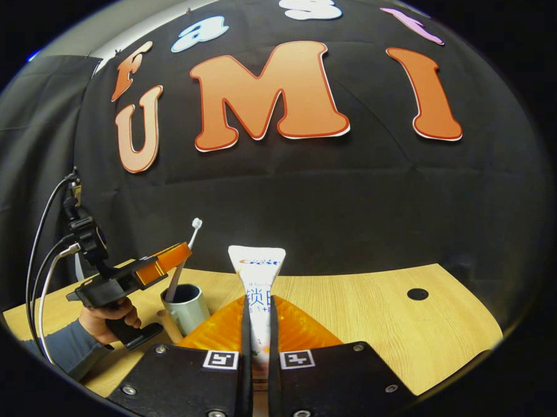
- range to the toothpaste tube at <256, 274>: 15 cm
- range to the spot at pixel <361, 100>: 32 cm
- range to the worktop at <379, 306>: 30 cm
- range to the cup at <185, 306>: 23 cm
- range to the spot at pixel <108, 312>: 14 cm
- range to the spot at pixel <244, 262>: 16 cm
